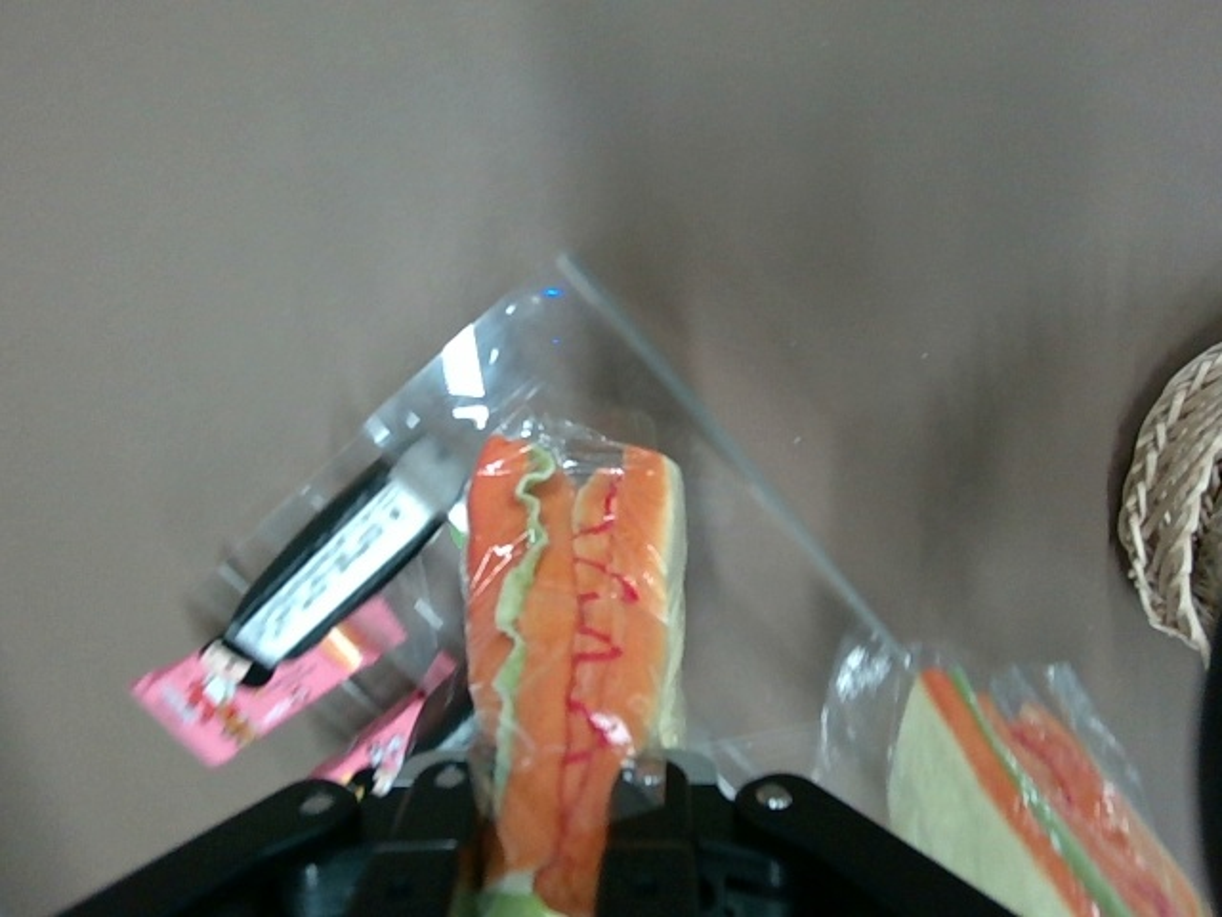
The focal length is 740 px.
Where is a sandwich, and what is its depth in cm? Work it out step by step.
Location: (575, 554)
Edge pixels: (468, 675), (676, 675)
Apparent span = 676 - 468 = 208 px
True span: about 3.3 cm
Distance = focal length * true span / apparent span = 740 * 3.3 / 208 = 11.7 cm
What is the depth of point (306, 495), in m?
0.37
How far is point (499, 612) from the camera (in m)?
0.12
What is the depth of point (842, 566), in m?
0.39
